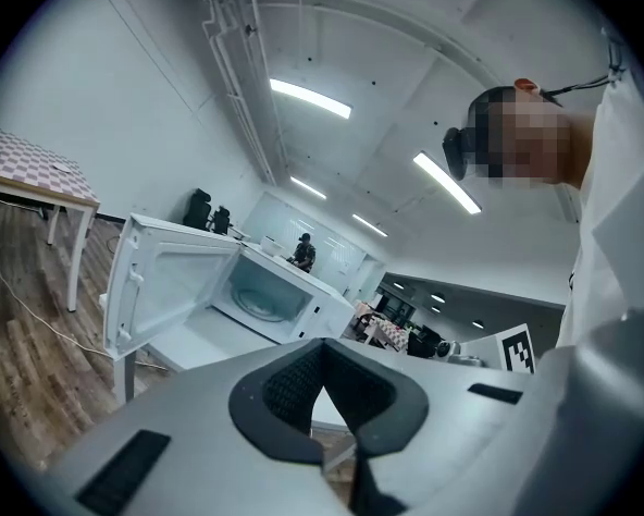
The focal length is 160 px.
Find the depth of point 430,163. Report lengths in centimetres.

Point 430,163 sits about 165.5 centimetres away.

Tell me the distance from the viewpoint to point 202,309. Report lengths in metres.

Roughly 0.436 metres from the viewpoint.

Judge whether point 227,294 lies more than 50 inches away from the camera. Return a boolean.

False

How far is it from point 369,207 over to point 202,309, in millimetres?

Estimated: 5786 millimetres.

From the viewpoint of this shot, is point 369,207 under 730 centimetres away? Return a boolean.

True

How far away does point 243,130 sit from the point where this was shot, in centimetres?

It's roughly 293.6 centimetres from the lens.

